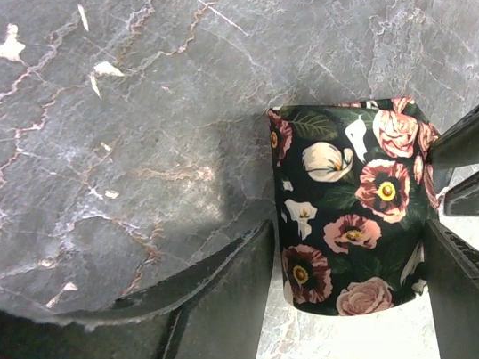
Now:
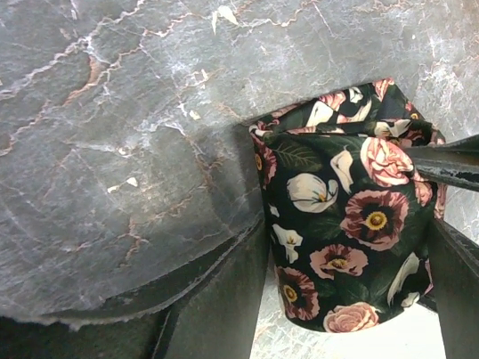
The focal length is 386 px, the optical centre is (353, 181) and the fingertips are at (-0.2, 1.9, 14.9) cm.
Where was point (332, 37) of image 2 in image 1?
[247, 37]
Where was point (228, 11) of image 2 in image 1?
[106, 65]
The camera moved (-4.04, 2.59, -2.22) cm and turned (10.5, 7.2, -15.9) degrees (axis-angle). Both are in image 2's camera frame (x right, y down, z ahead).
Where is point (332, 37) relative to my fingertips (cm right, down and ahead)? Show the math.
Same point in image 1: (247, 37)
Lens distortion: small
Corrected for the turn = (247, 37) rotated by (-10.5, -7.2, 15.9) degrees = (235, 80)
Parallax in x = 235 - 332 = -97 px
Pixels from centre = 235 - 353 = -118 px
Depth = (focal length * move right - pixels from centre * move ahead) / parallax = (386 * (-4.04) - (-118) * (-2.22)) / (-97) = (-1559.44 - 261.96) / (-97) = -1821.4 / (-97) = 18.8 cm
Right of the camera = (x - centre x) * depth / focal length = (332 - 353) * 18.8 / 386 = -1.0 cm
Down from the camera = (y - centre y) * depth / focal length = (37 - 181) * 18.8 / 386 = -7.0 cm
From the fingertips = (right, down, depth) - fingertips = (-1.0, -7.0, 18.8) - (-0.2, 1.9, 14.9) = (-0.8, -8.9, 3.9) cm
Would the fingertips close on that exact spot? no
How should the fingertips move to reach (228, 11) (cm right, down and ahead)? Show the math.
Same point in image 1: (106, 65)
Lens distortion: small
Corrected for the turn = (106, 65) rotated by (-10.5, -7.2, 15.9) degrees = (83, 61)
Parallax in x = 83 - 228 = -145 px
Pixels from centre = 83 - 353 = -270 px
Depth = (focal length * move right - pixels from centre * move ahead) / parallax = (386 * (-4.04) - (-270) * (-2.22)) / (-145) = (-1559.44 - 599.4) / (-145) = -2158.84 / (-145) = 14.9 cm
Right of the camera = (x - centre x) * depth / focal length = (228 - 353) * 14.9 / 386 = -4.8 cm
Down from the camera = (y - centre y) * depth / focal length = (11 - 181) * 14.9 / 386 = -6.6 cm
From the fingertips = (right, down, depth) - fingertips = (-4.8, -6.6, 14.9) - (-0.2, 1.9, 14.9) = (-4.6, -8.5, 0.0) cm
Would the fingertips close on that exact spot? no
